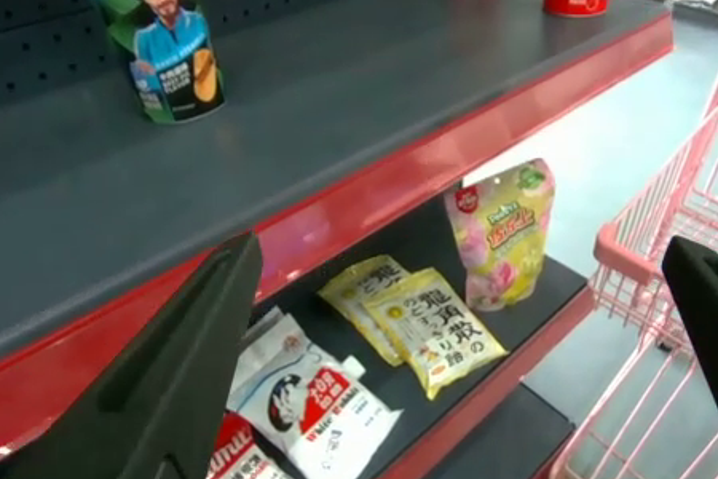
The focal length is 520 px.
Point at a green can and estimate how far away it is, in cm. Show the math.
Pixel: (157, 24)
Opposite edges: (119, 55), (207, 28)
Apparent size = √((207 - 119)² + (55 - 28)²) = 92 px
Actual size ≈ 6.4 cm
Distance from the camera = focal length · actual size / apparent size = 520 · 6.4 / 92 = 36.2 cm
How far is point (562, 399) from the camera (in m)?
1.171
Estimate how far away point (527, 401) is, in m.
1.078
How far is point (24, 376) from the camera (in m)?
0.251
